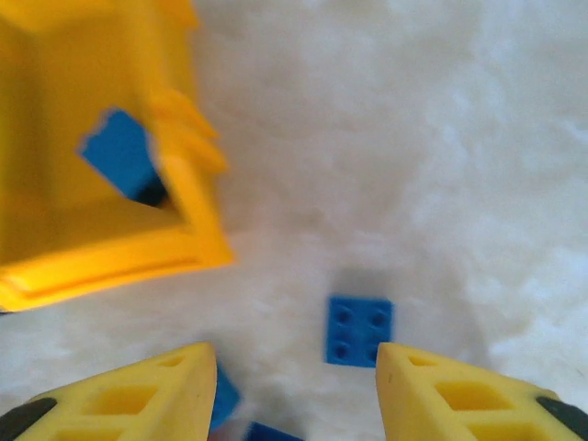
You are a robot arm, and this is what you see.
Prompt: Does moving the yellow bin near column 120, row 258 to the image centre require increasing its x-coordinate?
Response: yes

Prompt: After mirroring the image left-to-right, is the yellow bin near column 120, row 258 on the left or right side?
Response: right

